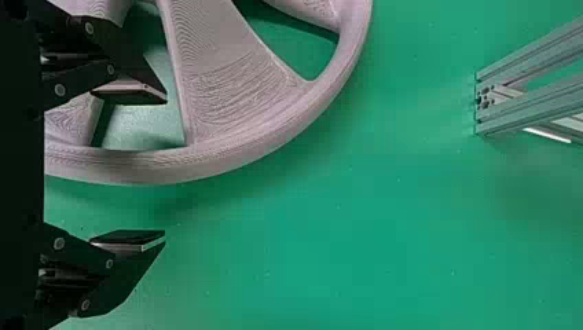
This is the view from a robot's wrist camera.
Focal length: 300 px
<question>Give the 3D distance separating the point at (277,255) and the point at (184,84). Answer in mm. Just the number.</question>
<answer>128</answer>
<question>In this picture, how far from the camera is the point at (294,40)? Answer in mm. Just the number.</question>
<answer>244</answer>
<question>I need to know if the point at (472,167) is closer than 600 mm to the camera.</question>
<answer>yep</answer>
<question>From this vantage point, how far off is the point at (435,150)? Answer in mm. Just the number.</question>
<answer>252</answer>
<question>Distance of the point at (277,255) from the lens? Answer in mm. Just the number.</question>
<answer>204</answer>
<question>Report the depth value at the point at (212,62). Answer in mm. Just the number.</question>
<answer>198</answer>
